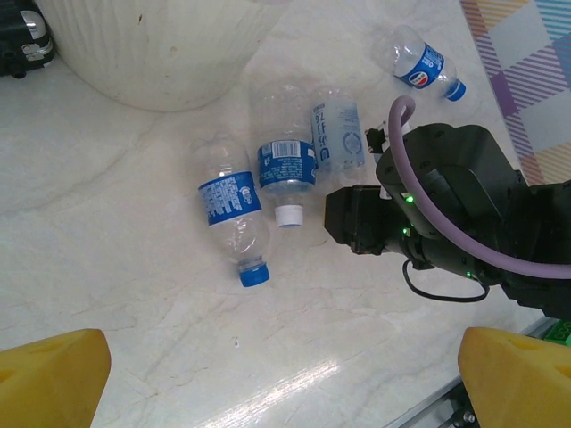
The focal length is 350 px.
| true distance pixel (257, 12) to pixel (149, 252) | 24 cm |
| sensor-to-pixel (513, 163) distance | 63 cm |
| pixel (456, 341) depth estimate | 49 cm |
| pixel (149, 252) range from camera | 35 cm |
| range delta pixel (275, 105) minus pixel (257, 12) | 20 cm |
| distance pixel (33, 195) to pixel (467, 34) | 73 cm |
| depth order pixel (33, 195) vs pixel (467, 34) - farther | Pixel (467, 34) |
